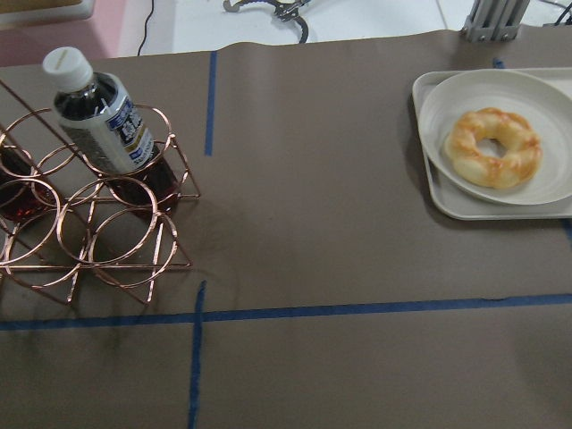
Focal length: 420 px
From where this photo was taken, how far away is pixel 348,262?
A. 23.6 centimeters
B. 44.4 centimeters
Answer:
B
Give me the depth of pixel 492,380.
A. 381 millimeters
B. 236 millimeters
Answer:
A
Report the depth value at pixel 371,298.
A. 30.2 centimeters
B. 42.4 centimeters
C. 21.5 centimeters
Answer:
B
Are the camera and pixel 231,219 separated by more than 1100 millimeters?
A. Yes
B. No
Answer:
B
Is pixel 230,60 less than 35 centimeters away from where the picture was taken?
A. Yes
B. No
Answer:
B
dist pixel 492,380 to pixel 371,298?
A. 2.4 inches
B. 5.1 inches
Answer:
B
